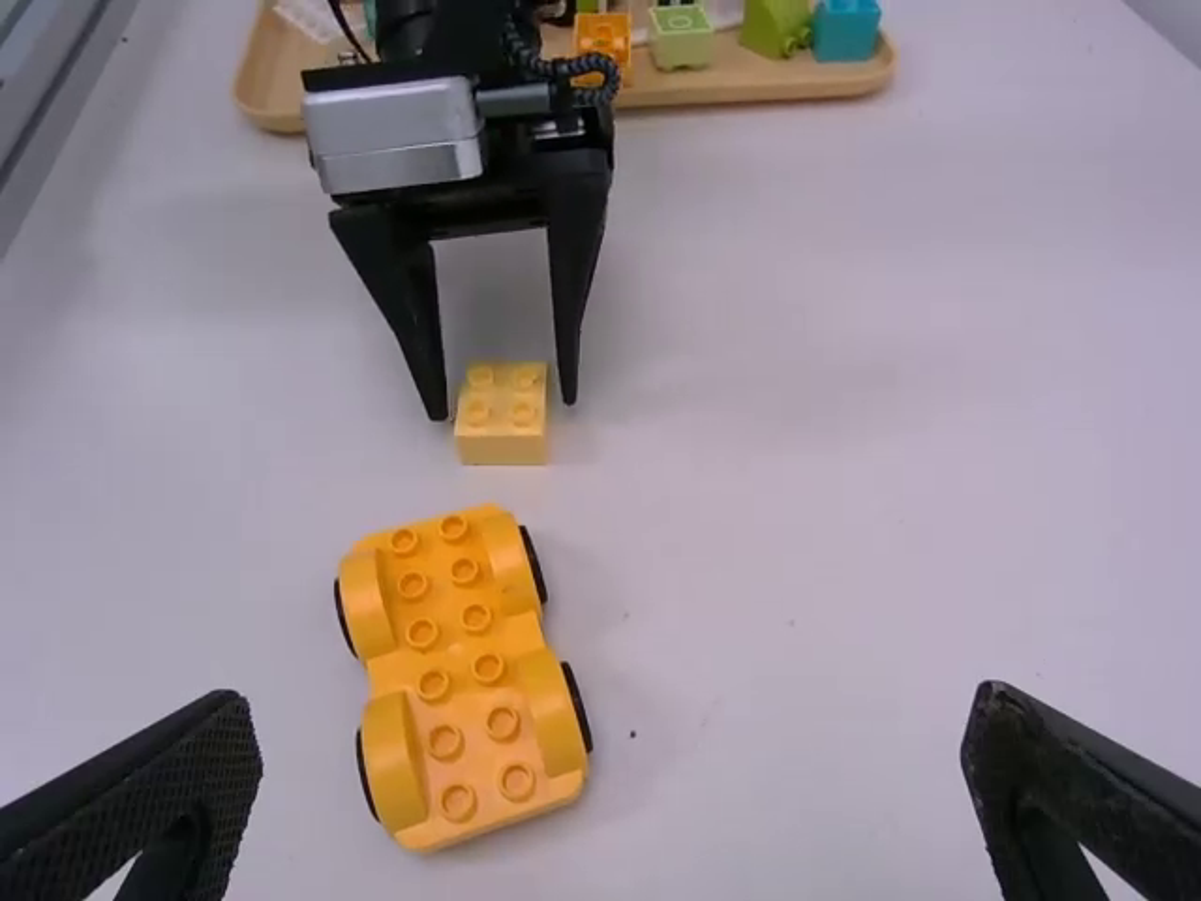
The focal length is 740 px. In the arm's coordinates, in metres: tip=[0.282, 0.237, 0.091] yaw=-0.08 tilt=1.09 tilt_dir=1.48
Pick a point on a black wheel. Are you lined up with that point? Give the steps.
Black wheel: pixel (573, 689)
Where the gripper would land, going straight down: (602, 871)
Gap right in the image ≈ -0.009 m
Gap up in the image ≈ 0.043 m
Image right, in the arm's axes = (cos(yaw), sin(yaw)) = (cos(-0.08), sin(-0.08)) = (0.997, -0.080)
Image up, in the arm's axes = (-sin(yaw), cos(yaw)) = (0.080, 0.997)
Move = gap right × image right + gap up × image up = -0.009 × (0.997, -0.080) + 0.043 × (0.080, 0.997) = (-0.006, 0.044) m
Goal = tip + move = (0.282, 0.237) + (-0.006, 0.044) = (0.276, 0.281) m
Distance to move = √((-0.006)² + 0.044²) = 0.044 m
Lined up (within 0.02 m)? 0.044 ≥ 0.02, so no
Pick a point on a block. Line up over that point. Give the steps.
Block: pixel (501, 398)
Where the gripper would land, going straight down: (602, 871)
Gap right in the image ≈ -0.036 m
Gap up in the image ≈ 0.149 m
Image right, in the arm's axes = (cos(yaw), sin(yaw)) = (cos(-0.08), sin(-0.08)) = (0.997, -0.080)
Image up, in the arm's axes = (-sin(yaw), cos(yaw)) = (0.080, 0.997)
Move = gap right × image right + gap up × image up = -0.036 × (0.997, -0.080) + 0.149 × (0.080, 0.997) = (-0.024, 0.151) m
Goal = tip + move = (0.282, 0.237) + (-0.024, 0.151) = (0.258, 0.388) m
Distance to move = √((-0.024)² + 0.151²) = 0.153 m
Lined up before moving (within 0.02 m)? 0.153 ≥ 0.02, so no
